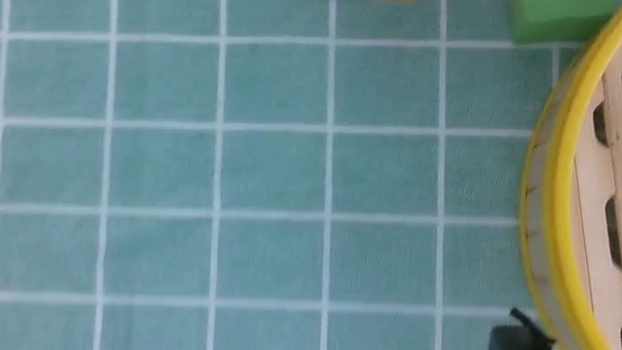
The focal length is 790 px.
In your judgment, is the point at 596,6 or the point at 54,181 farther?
the point at 54,181

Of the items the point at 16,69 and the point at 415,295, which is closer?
the point at 415,295

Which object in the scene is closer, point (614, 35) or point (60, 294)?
point (614, 35)

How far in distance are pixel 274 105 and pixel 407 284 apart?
94mm

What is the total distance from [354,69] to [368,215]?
62 millimetres

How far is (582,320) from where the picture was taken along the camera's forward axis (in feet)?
0.838

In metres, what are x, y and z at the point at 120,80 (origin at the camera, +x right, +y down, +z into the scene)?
(-0.081, -0.040, 0.344)

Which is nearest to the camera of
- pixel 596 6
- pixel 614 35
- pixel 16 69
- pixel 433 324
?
pixel 614 35

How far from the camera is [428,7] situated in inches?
13.18

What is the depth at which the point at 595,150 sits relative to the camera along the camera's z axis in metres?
0.290

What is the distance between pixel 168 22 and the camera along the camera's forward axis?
0.345 metres

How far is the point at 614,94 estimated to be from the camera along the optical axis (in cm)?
29.1

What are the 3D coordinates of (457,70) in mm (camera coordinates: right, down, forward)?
(61, -44, 331)

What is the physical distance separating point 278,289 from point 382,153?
0.071m

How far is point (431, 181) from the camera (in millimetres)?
328

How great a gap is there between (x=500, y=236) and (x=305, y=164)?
86 millimetres

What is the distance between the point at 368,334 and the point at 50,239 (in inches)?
5.46

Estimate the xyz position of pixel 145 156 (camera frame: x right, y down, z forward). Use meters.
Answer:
(-0.070, -0.008, 0.339)

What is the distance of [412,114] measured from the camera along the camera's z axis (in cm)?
33.1

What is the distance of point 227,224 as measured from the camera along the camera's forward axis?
1.094 feet

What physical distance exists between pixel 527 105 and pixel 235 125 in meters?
0.123

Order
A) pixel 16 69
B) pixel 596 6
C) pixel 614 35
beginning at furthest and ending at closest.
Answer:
1. pixel 16 69
2. pixel 596 6
3. pixel 614 35

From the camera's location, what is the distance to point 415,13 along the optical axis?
0.335 m
